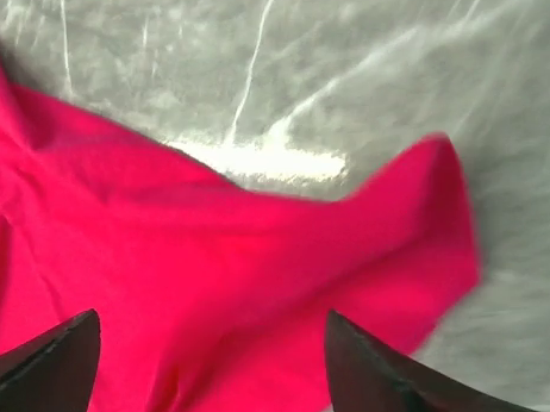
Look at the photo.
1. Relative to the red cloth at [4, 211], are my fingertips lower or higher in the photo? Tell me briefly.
The fingertips are lower in the photo.
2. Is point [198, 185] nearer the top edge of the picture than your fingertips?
Yes.
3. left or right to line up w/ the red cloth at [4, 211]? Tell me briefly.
Left, judging by the image.
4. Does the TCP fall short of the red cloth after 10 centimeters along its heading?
Yes.
